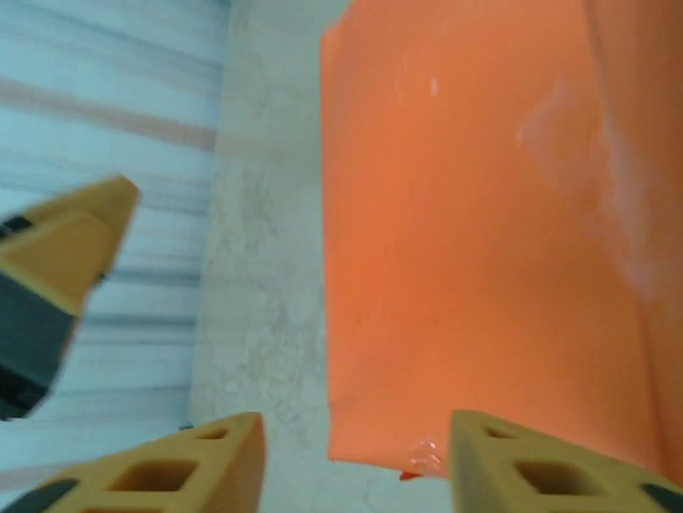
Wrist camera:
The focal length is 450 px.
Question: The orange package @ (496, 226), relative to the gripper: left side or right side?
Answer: Should be right.

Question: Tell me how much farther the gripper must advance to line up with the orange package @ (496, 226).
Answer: Roughly 5.1 cm.

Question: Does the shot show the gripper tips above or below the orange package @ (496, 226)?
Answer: In the shot, the gripper tips are below the orange package @ (496, 226).

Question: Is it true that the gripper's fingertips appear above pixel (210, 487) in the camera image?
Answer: Yes.

